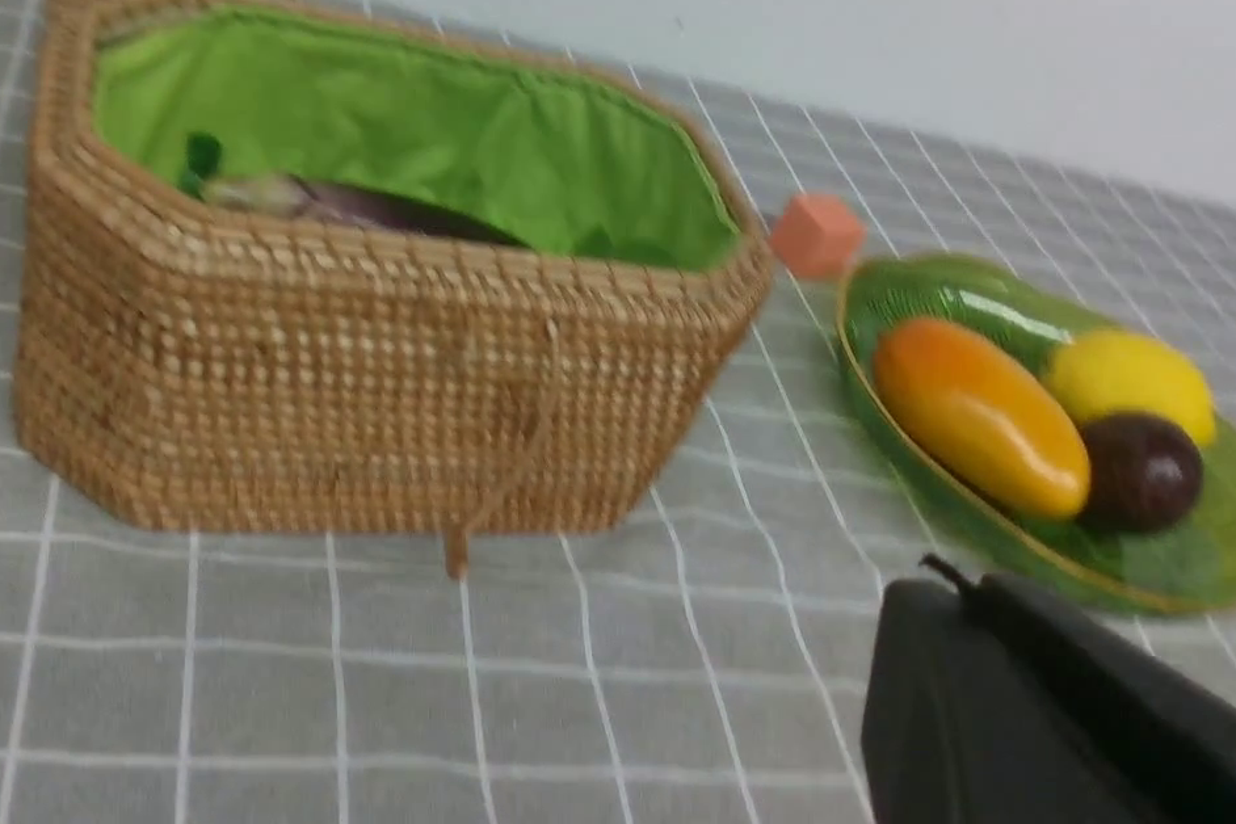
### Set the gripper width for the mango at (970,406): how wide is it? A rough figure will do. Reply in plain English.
Looks like 6 centimeters.

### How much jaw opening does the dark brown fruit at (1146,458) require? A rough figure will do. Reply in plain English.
Around 5 centimeters across.

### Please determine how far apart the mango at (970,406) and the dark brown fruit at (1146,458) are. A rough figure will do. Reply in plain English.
Roughly 9 centimeters.

